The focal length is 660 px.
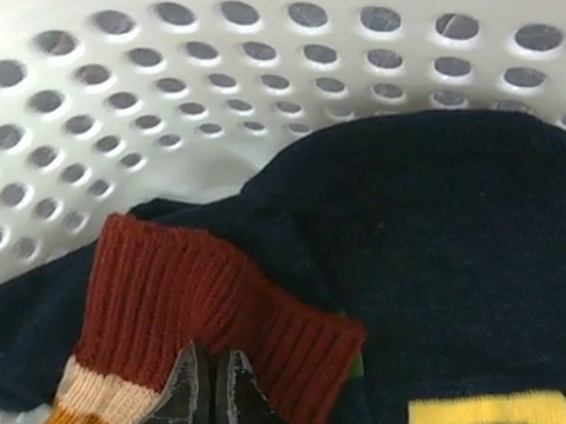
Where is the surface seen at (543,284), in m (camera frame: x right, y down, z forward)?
(0.057, 0.016, 0.148)

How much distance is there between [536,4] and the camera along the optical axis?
0.322ft

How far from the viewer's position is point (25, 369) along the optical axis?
14.1 centimetres

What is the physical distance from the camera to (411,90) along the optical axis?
0.418ft

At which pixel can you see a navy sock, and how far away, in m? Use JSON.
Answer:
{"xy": [481, 256], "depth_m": 0.148}

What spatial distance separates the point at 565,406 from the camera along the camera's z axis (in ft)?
0.479

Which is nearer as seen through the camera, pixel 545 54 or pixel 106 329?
pixel 545 54

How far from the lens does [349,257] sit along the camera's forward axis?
15.6 centimetres

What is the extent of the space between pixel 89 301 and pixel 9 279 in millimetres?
20

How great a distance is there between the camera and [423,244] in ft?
0.495

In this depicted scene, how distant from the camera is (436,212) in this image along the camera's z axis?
0.482 ft

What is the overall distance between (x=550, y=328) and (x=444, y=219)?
0.034 metres

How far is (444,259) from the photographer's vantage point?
150 mm

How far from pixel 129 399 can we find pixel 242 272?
0.040 meters

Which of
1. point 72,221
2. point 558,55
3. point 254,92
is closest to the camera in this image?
point 558,55

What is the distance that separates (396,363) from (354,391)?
1.2 centimetres

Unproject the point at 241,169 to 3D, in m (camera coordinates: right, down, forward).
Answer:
(-0.011, -0.011, 0.170)

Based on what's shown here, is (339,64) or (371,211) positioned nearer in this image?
(339,64)
